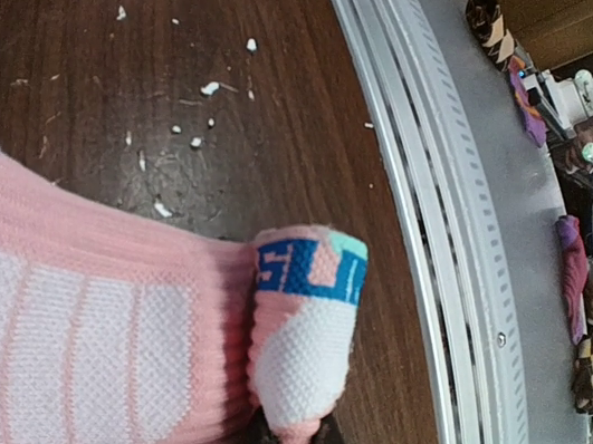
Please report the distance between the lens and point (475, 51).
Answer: It's 36.7 cm away.
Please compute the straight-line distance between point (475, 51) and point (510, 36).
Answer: 8.6 cm
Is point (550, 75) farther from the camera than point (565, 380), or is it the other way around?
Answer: Point (550, 75) is further away.
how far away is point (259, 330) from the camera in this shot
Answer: That's 8.3 cm.
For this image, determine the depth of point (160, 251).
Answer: The depth is 8.7 cm.
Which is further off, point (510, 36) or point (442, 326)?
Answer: Point (510, 36), by depth.
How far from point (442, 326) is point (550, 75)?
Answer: Straight line: 83.5 cm.
